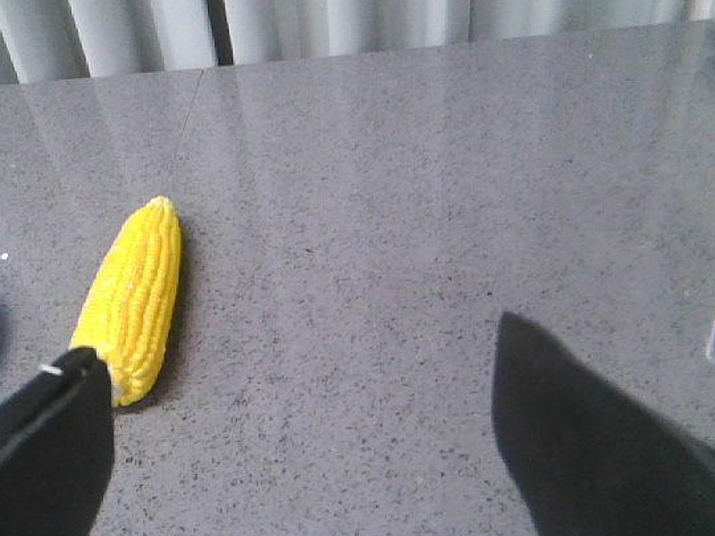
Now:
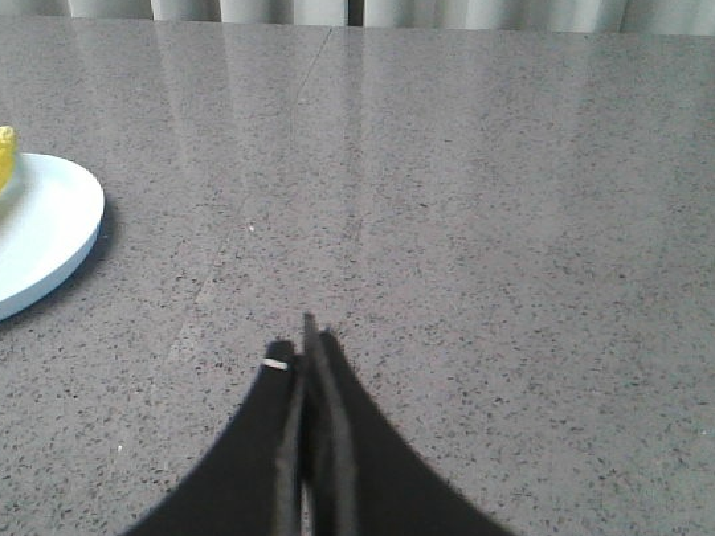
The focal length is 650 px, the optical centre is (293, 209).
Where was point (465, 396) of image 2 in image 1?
[364, 443]
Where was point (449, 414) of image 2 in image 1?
[351, 465]
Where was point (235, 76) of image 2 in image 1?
[111, 136]
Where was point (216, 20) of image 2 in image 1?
[85, 76]
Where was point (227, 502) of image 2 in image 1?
on the gripper
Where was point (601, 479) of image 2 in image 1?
[489, 501]
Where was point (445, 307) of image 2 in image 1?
[338, 354]
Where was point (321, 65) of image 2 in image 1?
[196, 113]
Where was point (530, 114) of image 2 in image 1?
[396, 139]
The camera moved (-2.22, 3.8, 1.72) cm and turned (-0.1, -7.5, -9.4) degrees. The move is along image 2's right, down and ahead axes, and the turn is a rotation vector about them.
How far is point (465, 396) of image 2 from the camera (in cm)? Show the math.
Match in image 1: (364, 443)
Lens distortion: small
Corrected for the turn = (364, 443) rotated by (0.1, 7.5, 9.4) degrees = (411, 462)
Shift in y = 462 - 396 = 66 px
Pixels from centre = 462 - 209 = 253 px
Depth = (focal length · move down - pixels from centre · move ahead) / shift = (650 · 3.8 - 253 · 1.72) / 66 = (2470 - 435.16) / 66 = 2034.84 / 66 = 30.8 cm
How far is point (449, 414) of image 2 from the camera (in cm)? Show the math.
Match in image 1: (351, 465)
Lens distortion: small
Corrected for the turn = (351, 465) rotated by (0.1, 7.5, 9.4) degrees = (394, 481)
Shift in y = 481 - 414 = 67 px
Pixels from centre = 481 - 209 = 272 px
Depth = (focal length · move down - pixels from centre · move ahead) / shift = (650 · 3.8 - 272 · 1.72) / 67 = (2470 - 467.84) / 67 = 2002.16 / 67 = 29.9 cm
